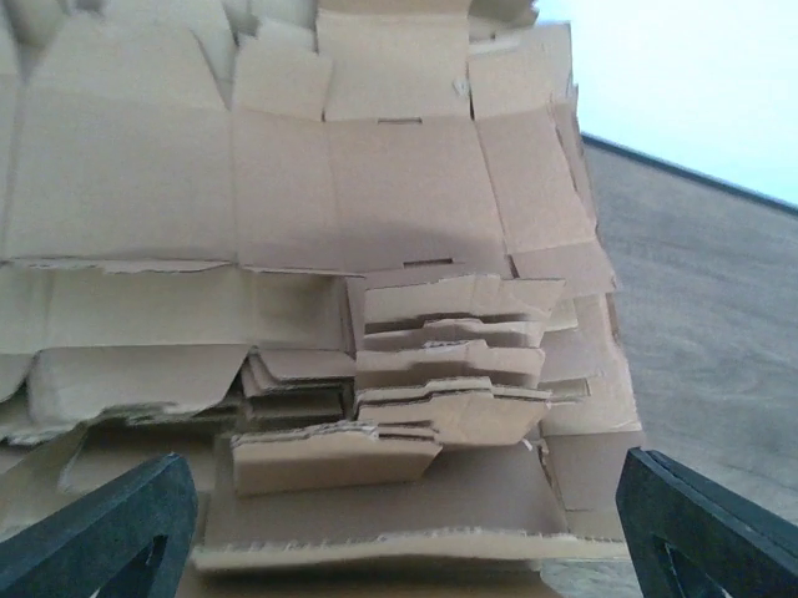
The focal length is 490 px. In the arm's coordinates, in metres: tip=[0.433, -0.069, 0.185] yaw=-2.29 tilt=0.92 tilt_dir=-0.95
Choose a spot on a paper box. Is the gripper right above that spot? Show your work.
Paper box: pixel (337, 455)
Spot straight below the gripper: (319, 514)
Error right in the picture ≈ 0.004 m
Error up in the picture ≈ 0.023 m
Picture right, in the arm's axes = (cos(yaw), sin(yaw)) = (cos(-2.29), sin(-2.29)) = (-0.659, -0.752)
Picture up, in the arm's axes = (-sin(yaw), cos(yaw)) = (0.752, -0.659)
Move = error right * picture right + error up * picture up = 0.004 * (-0.659, -0.752) + 0.023 * (0.752, -0.659) = (0.015, -0.018) m
New position = tip + move = (0.433, -0.069) + (0.015, -0.018) = (0.448, -0.087) m
Distance to move = sqrt(0.015^2 + (-0.018)^2) = 0.023 m
Lined up (within 0.02 m)? 0.023 >= 0.02, so no
